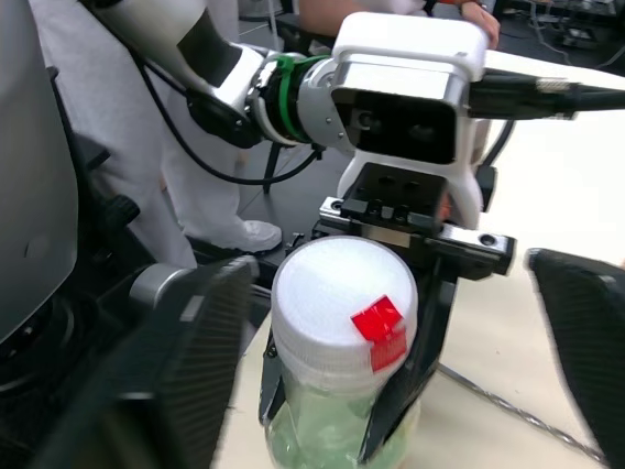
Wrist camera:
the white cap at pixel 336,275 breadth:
0.04m
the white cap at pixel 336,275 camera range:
0.11m
